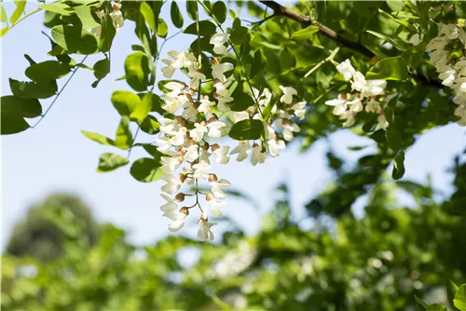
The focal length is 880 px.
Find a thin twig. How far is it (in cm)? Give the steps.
Pixel: (59, 93)
Endpoints: (33, 128), (87, 55)
Apparent size = √((87 − 33)² + (128 − 55)²) = 91 px
True size ≈ 7.0 cm
Distance from the camera = focal length × true size / apparent size = 880 × 7.0 / 91 = 67.7 cm
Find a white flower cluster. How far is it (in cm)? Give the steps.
Pixel: (209, 127)
Endpoints: (175, 231), (226, 35)
Apparent size = √((226 − 175)² + (231 − 35)²) = 203 px
True size ≈ 14.8 cm
Distance from the camera = focal length × true size / apparent size = 880 × 14.8 / 203 = 64.2 cm
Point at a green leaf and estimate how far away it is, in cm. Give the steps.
Pixel: (75, 39)
Endpoints: (51, 31), (98, 48)
Apparent size = √((98 − 51)² + (48 − 31)²) = 50 px
True size ≈ 3.6 cm
Distance from the camera = focal length × true size / apparent size = 880 × 3.6 / 50 = 63.4 cm
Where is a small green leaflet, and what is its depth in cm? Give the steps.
Pixel: (246, 130)
Endpoints: (228, 133), (263, 128)
Apparent size = √((263 − 228)² + (133 − 128)²) = 35 px
True size ≈ 2.6 cm
Distance from the camera = focal length × true size / apparent size = 880 × 2.6 / 35 = 65.4 cm
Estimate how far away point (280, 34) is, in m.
0.804
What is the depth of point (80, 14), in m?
0.640
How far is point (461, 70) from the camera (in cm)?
67.2
